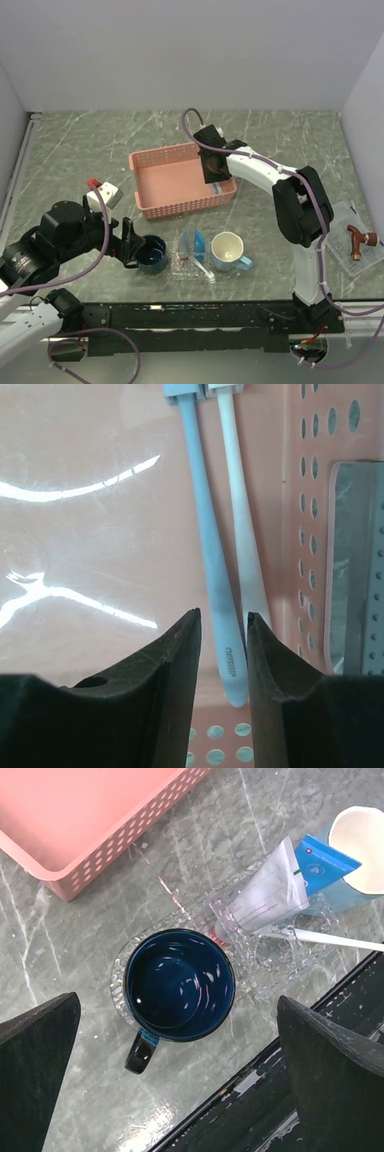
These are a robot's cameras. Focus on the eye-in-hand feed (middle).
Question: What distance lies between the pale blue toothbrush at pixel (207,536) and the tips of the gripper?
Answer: 1.6 in

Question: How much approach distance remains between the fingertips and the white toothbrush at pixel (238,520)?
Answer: 1.7 in

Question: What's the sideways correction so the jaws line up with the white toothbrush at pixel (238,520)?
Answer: Right by 0.3 in

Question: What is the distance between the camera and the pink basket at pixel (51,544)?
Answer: 6.6 in

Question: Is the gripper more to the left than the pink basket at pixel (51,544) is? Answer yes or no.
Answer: No

